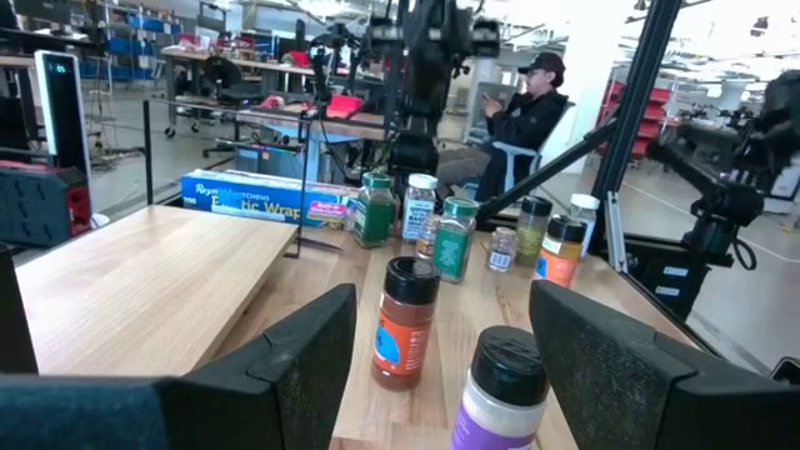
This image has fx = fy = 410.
Operator: which direction in depth does the purple-labelled jar located at 500,388 travel to get to the brown-lidded jar located at 406,319: farther from the camera or closer to it?
Robot: farther
Operator: Is the brown-lidded jar located at 406,319 too big across to fit between gripper fingers set to 8 centimeters?
Robot: No
Operator: In the image, does the purple-labelled jar located at 500,388 appear up or down from the brown-lidded jar located at 406,319?
Robot: down
